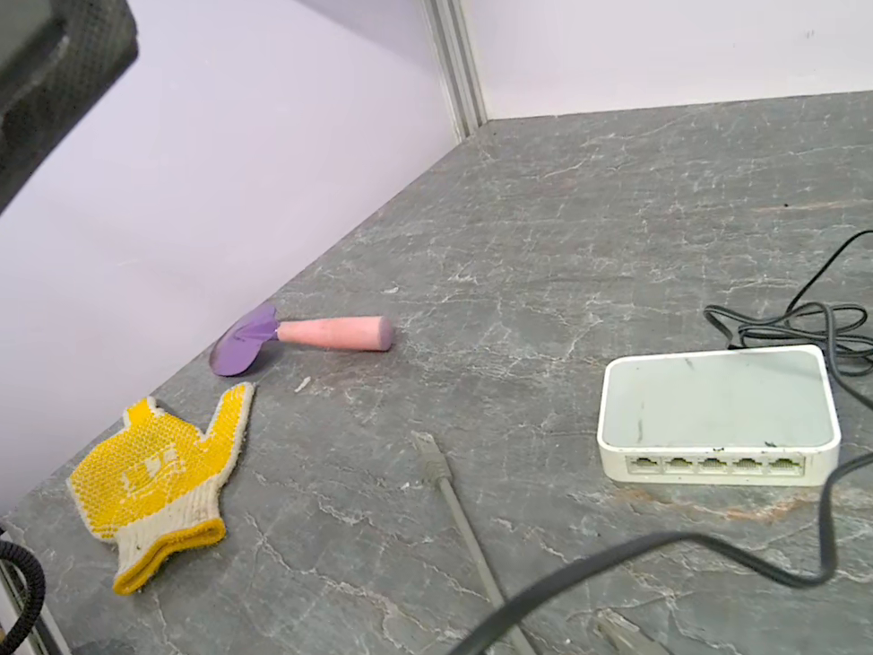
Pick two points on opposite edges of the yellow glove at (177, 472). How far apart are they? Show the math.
True size ≈ 12.8 cm
Edges: (88, 525), (245, 432)
Apparent size = √((245 - 88)² + (525 - 432)²) = 182 px
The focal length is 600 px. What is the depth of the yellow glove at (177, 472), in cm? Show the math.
Distance = focal length × true size / apparent size = 600 × 12.8 / 182 = 42.2 cm
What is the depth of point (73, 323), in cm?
56.8
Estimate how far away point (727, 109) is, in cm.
58.3
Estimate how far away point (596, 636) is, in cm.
26.3
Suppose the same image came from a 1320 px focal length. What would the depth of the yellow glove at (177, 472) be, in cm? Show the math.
Distance = focal length × true size / apparent size = 1320 × 12.8 / 182 = 92.8 cm
